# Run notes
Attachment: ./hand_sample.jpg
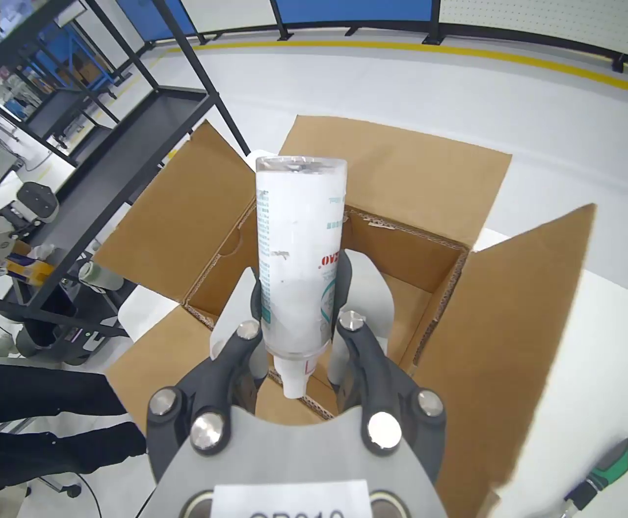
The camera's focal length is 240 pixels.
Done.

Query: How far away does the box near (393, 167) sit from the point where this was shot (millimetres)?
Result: 304
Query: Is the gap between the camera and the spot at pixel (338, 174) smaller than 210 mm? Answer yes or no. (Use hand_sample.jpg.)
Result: yes
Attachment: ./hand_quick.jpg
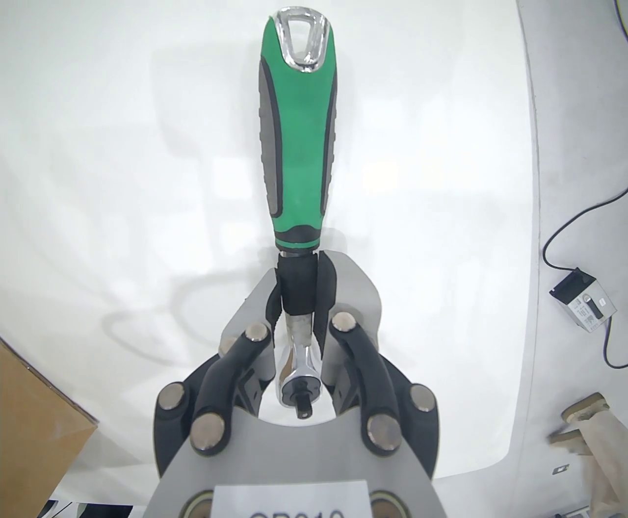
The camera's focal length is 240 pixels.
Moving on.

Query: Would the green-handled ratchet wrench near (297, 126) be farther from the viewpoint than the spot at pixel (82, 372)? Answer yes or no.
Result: no
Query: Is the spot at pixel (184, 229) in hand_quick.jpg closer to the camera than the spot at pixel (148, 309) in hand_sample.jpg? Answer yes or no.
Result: yes
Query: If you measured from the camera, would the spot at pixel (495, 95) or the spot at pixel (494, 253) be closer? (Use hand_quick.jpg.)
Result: spot at pixel (495, 95)
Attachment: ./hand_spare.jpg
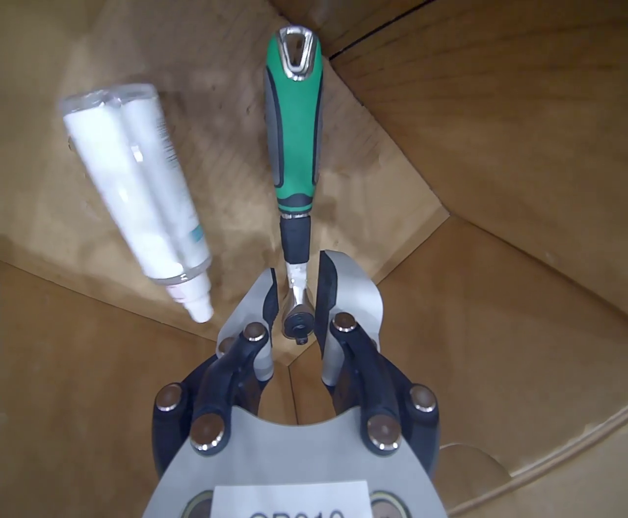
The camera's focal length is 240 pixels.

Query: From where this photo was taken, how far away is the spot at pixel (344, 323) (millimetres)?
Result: 82
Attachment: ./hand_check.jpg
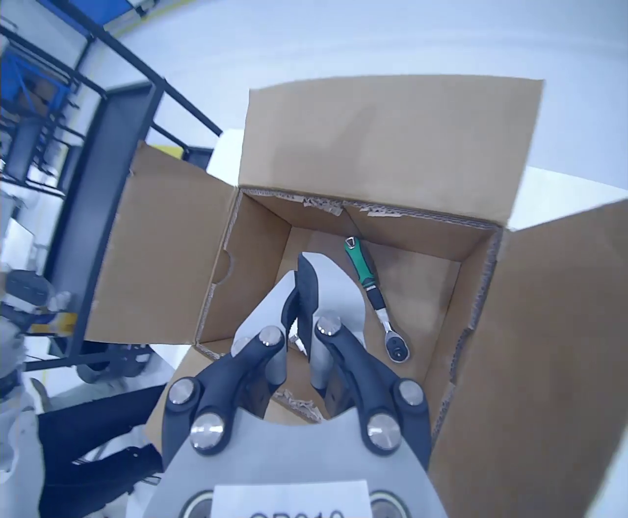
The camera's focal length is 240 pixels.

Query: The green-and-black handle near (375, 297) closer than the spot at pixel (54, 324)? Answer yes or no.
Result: yes
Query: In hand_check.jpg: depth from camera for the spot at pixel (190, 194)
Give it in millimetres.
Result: 287
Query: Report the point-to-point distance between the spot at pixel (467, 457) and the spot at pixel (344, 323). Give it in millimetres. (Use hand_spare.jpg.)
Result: 124
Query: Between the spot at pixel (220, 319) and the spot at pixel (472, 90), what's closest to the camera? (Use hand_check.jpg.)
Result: spot at pixel (472, 90)
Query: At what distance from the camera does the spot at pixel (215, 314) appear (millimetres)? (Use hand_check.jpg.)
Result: 338
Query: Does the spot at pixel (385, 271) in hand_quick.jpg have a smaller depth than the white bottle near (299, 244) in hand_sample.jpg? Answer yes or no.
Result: no
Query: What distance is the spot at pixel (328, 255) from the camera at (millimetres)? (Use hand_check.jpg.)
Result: 416
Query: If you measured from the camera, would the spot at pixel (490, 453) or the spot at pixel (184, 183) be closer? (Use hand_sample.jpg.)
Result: spot at pixel (490, 453)
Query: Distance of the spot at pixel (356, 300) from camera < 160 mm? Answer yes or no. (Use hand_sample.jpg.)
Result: yes
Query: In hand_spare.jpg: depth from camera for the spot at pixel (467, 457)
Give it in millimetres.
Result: 122
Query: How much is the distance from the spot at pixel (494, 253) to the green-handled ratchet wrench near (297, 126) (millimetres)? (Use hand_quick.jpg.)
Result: 125
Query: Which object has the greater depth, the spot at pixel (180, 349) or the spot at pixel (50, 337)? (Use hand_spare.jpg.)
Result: spot at pixel (180, 349)
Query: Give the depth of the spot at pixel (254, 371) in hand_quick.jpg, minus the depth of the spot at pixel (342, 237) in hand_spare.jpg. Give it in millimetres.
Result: -111
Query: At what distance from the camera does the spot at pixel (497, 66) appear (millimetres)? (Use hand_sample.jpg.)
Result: 1418
